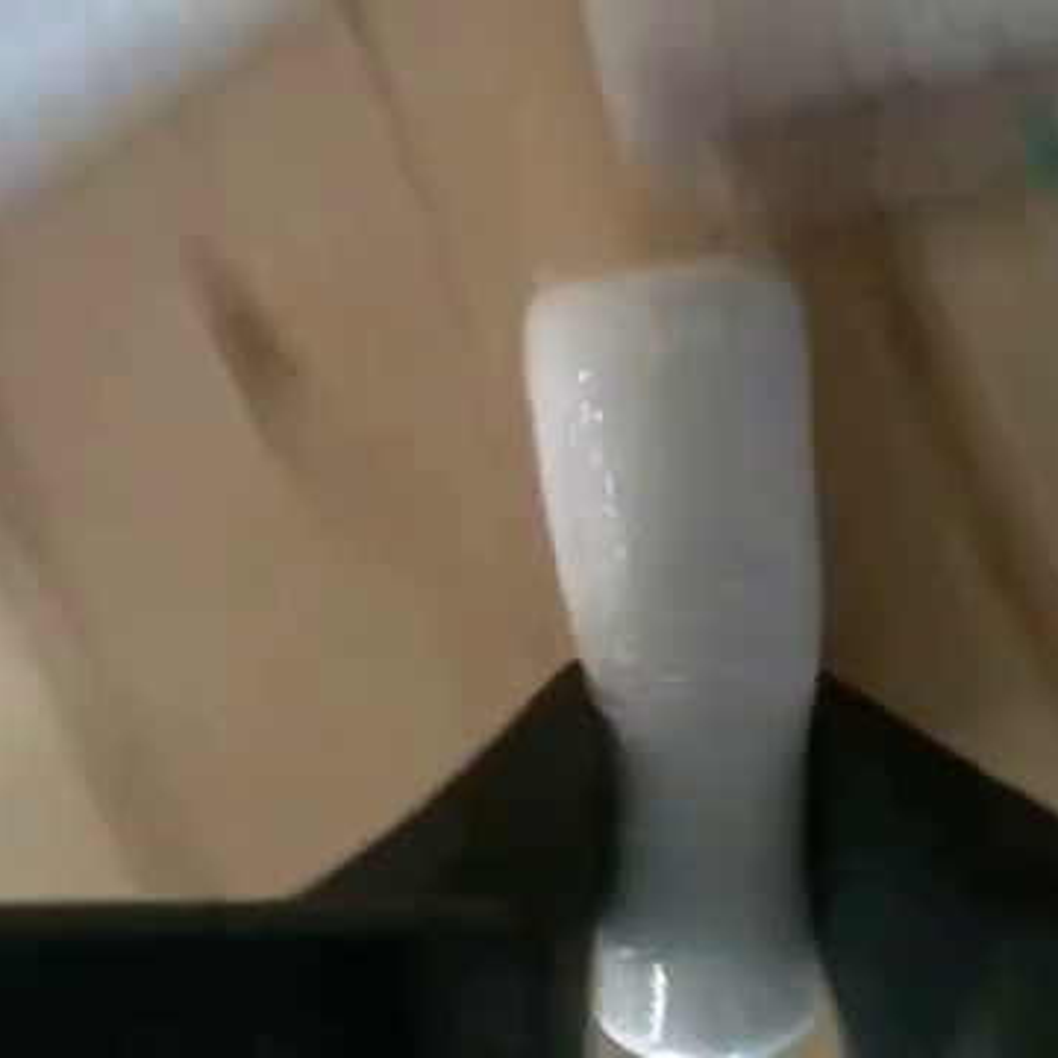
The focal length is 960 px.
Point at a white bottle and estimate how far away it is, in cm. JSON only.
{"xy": [671, 371], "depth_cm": 7.9}
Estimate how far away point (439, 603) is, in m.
0.09
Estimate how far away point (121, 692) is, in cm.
10.2
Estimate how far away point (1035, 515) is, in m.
0.08
